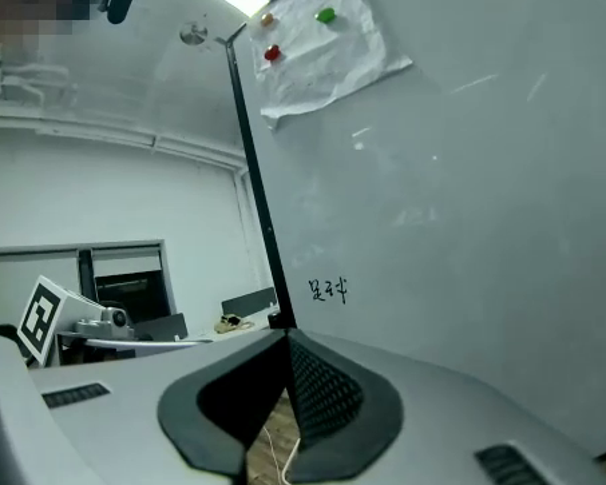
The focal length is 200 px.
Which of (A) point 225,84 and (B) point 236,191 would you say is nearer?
(A) point 225,84

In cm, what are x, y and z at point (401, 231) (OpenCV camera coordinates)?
(9.6, -1.0, 18.6)

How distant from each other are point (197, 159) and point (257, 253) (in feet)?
4.827

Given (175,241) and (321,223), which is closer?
(321,223)

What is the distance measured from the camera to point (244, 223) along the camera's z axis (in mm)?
2697

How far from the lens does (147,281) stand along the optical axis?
5.756ft

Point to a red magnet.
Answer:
(273, 54)

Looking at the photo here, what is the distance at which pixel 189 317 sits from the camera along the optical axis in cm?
185.8

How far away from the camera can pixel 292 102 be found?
0.789 feet

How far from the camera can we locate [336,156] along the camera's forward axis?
216 mm

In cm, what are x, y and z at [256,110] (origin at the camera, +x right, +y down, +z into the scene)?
(-7.3, -21.0, 27.7)

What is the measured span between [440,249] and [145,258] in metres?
2.387

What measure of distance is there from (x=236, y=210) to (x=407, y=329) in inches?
108.34

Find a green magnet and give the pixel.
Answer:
(325, 15)

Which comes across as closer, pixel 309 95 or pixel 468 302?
pixel 468 302

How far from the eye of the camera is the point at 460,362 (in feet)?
0.514

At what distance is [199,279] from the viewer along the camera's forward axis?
81.69 inches

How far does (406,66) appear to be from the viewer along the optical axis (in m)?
0.160

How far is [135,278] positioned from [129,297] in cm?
20.2
